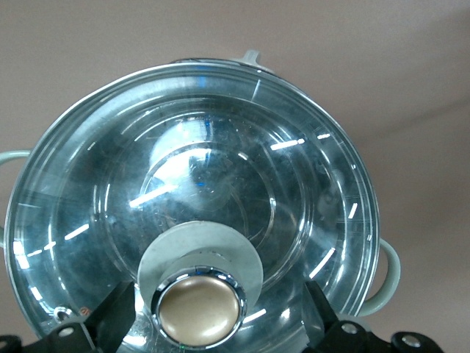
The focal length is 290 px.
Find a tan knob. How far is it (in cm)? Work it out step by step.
Location: (200, 310)
Edges: (162, 325), (236, 295)
Size in the image = sqrt((236 - 162)^2 + (325 - 295)^2) = 80 px
Actual size ≈ 3.7 cm
Distance = focal length * actual size / size in the image = 290 * 3.7 / 80 = 13.4 cm
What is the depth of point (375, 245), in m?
0.197
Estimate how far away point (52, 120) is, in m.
0.294
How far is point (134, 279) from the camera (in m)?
0.229
